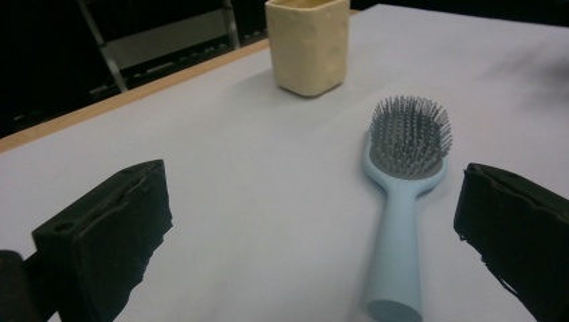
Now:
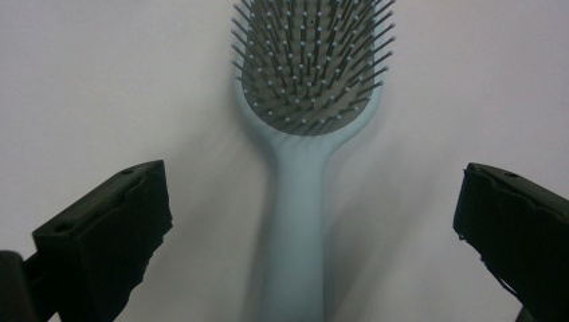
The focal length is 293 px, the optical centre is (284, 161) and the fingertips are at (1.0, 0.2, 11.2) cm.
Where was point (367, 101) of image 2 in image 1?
[439, 166]
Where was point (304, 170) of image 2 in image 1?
[403, 195]
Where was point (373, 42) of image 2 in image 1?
[440, 138]
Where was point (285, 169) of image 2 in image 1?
[392, 196]
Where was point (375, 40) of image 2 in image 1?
[441, 138]
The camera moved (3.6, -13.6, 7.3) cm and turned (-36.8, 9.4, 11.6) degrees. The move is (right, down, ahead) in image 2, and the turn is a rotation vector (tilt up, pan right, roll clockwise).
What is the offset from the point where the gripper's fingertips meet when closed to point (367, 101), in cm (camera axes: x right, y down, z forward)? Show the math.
Match in image 1: (439, 166)
Lens distortion: small
Corrected for the turn = (439, 166) rotated by (36.8, -9.4, -11.6) degrees = (388, -77)
Parallax in y = -77 - 101 = -178 px
Pixels from centre = -77 - 161 = -238 px
Depth = (focal length * move down - pixels from centre * move ahead) / parallax = (293 * (-13.6) - (-238) * 7.3) / (-178) = (-3984.8 - (-1737.4)) / (-178) = -2247.4 / (-178) = 12.6 cm
Right of the camera = (x - centre x) * depth / focal length = (367 - 284) * 12.6 / 293 = 3.6 cm
Down from the camera = (y - centre y) * depth / focal length = (101 - 161) * 12.6 / 293 = -2.6 cm
Offset = (right, down, depth) - fingertips = (3.6, -2.6, 12.6) - (1.0, 0.2, 11.2) = (2.6, -2.8, 1.4) cm
Would closing now pinch that exact spot? no
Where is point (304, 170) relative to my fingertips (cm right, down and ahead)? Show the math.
Match in image 1: (403, 195)
Lens distortion: small
Corrected for the turn = (403, 195) rotated by (36.8, -9.4, -11.6) degrees = (348, -29)
Parallax in y = -29 - 170 = -199 px
Pixels from centre = -29 - 161 = -190 px
Depth = (focal length * move down - pixels from centre * move ahead) / parallax = (293 * (-13.6) - (-190) * 7.3) / (-199) = (-3984.8 - (-1387)) / (-199) = -2597.8 / (-199) = 13.1 cm
Right of the camera = (x - centre x) * depth / focal length = (304 - 284) * 13.1 / 293 = 0.9 cm
Down from the camera = (y - centre y) * depth / focal length = (170 - 161) * 13.1 / 293 = 0.4 cm
Offset = (right, down, depth) - fingertips = (0.9, 0.4, 13.1) - (1.0, 0.2, 11.2) = (-0.1, 0.2, 1.9) cm
Would closing now pinch that exact spot? no
